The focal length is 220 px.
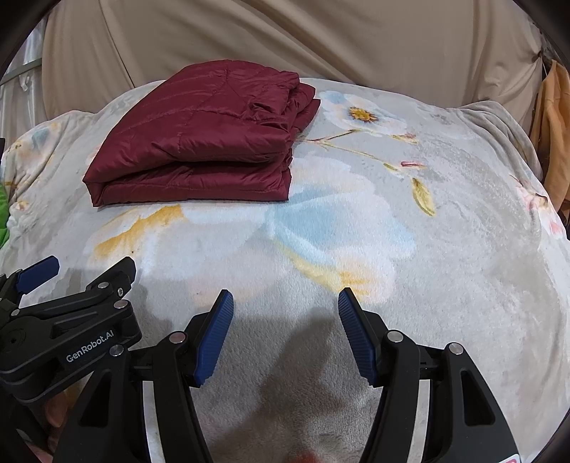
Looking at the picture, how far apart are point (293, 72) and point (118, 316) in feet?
1.198

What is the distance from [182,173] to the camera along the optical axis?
192 mm

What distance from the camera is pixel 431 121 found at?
1.222ft

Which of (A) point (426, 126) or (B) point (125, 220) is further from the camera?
(A) point (426, 126)

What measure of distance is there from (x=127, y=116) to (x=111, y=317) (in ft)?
0.887

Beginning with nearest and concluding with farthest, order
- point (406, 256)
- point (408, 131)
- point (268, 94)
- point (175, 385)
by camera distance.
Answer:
point (175, 385), point (406, 256), point (268, 94), point (408, 131)

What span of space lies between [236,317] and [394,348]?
9.5 cm

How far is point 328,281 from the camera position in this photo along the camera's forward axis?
14.7cm

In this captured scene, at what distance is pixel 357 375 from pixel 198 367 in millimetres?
89

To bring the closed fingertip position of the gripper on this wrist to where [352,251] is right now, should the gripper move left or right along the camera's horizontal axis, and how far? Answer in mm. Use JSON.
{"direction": "right", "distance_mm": 52}

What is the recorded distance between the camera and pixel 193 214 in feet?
0.637

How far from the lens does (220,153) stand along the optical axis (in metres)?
0.172

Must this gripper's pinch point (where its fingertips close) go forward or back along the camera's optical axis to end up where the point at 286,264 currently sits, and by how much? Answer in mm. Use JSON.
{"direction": "forward", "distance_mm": 27}

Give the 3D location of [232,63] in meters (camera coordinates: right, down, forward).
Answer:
(-0.083, -0.283, 0.266)

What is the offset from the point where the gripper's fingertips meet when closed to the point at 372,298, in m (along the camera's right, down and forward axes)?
(0.059, 0.004, 0.008)

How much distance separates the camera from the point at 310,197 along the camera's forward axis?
0.691ft

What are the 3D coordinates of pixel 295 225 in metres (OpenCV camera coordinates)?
(0.010, -0.011, 0.184)

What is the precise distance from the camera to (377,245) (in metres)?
0.168

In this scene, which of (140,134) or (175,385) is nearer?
(175,385)

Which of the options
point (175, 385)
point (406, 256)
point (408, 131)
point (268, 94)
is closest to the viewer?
point (175, 385)

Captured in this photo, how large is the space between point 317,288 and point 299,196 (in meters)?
0.101

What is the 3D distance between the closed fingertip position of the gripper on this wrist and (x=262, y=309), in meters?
0.017

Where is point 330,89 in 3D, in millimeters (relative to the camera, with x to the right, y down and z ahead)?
(105, -334, 403)

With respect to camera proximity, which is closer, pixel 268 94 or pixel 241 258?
pixel 241 258

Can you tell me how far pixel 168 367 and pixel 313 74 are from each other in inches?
24.85

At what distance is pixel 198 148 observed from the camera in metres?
0.169

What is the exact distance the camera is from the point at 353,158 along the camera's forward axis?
0.862ft
